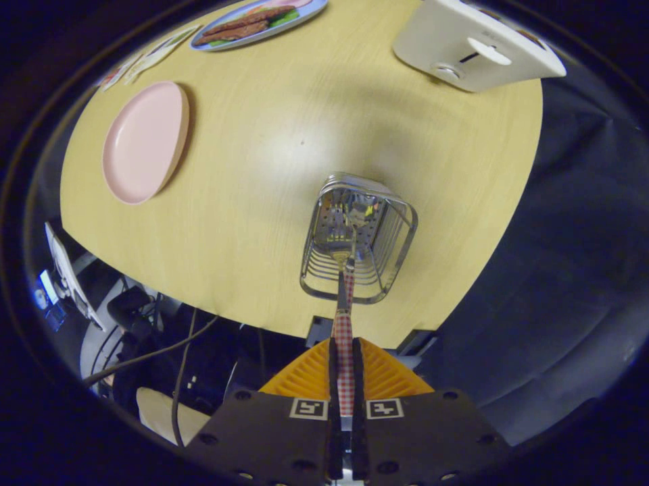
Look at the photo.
Q1. am i right that the wooden table at column 265, row 148 is further from camera than the spot at pixel column 412, row 335
A) Yes
B) No
A1. B

Q2. The spot at pixel column 232, row 178: less than 4 inches from camera?
A) No
B) Yes
A2. A

Q3. Depth estimate for the utensil at column 344, row 318, please.
A) 12.0 inches
B) 24.9 inches
C) 5.8 inches
A3. C

Q4. What is the distance between the spot at pixel column 232, row 178 and the utensil at column 344, row 318, measured point to point?
A) 8.8 inches
B) 4.5 inches
C) 2.4 inches
A4. A

Q5. What's nearer the camera in this picture, the spot at pixel column 533, row 281 or the spot at pixel column 296, row 372?
A) the spot at pixel column 533, row 281
B) the spot at pixel column 296, row 372
A5. B

Q6. Camera distance of the spot at pixel column 512, row 285?
A) 19.9 inches
B) 50.2 inches
C) 12.5 inches
D) 31.6 inches
A6. A

Q7. How far off is the spot at pixel column 301, row 317 from whoever took this picture?
A) 23.9 inches
B) 3.8 inches
C) 12.9 inches
D) 7.0 inches
A7. C

